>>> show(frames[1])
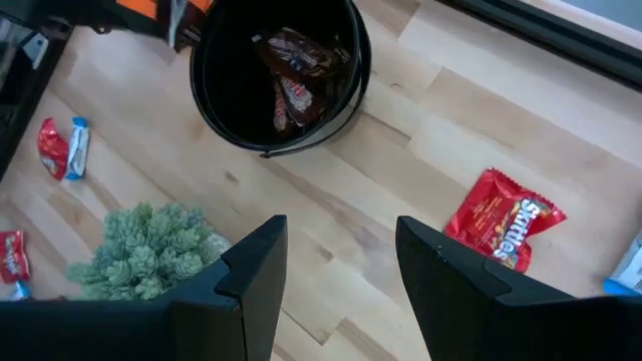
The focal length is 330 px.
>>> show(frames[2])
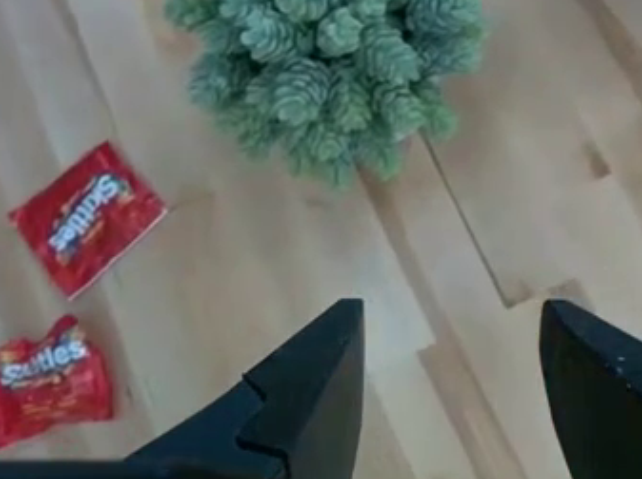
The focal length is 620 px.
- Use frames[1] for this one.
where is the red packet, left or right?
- Right.
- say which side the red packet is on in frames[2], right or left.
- Left.
